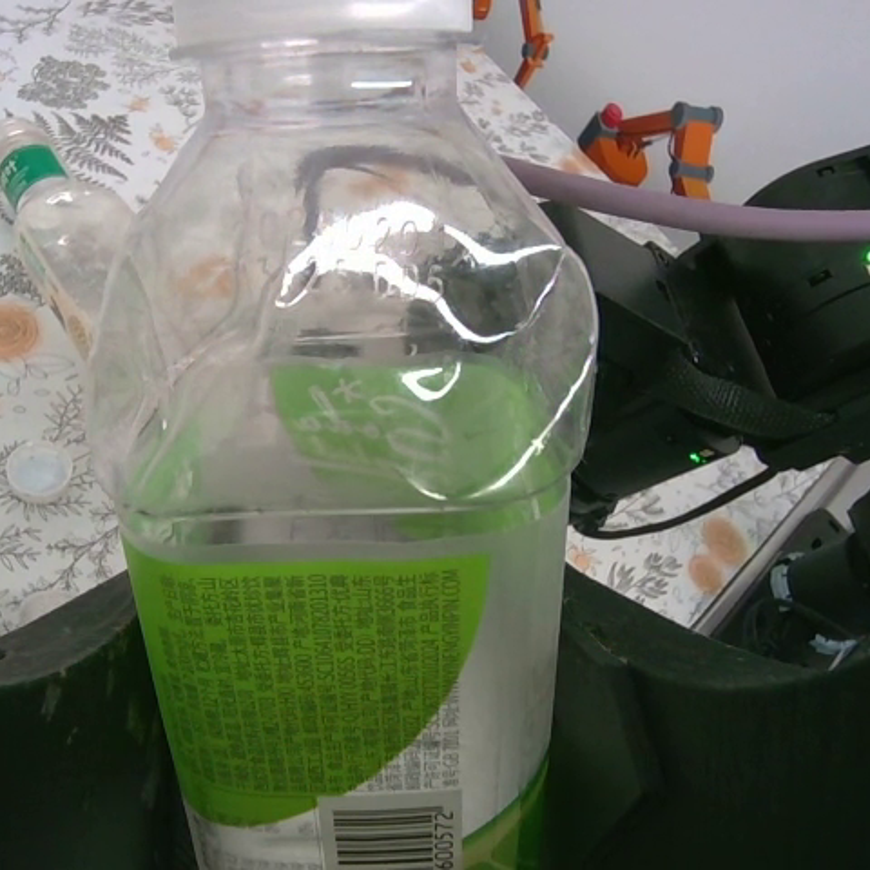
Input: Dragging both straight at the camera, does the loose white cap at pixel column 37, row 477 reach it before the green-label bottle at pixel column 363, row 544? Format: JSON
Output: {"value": "no"}
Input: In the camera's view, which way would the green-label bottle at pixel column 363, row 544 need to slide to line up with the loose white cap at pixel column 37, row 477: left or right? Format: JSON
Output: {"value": "left"}
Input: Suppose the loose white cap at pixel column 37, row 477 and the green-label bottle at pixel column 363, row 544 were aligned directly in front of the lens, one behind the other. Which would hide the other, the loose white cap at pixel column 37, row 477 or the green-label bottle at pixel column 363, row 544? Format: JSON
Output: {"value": "the green-label bottle"}
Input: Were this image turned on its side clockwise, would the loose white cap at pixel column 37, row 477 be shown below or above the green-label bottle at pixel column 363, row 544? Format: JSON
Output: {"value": "above"}
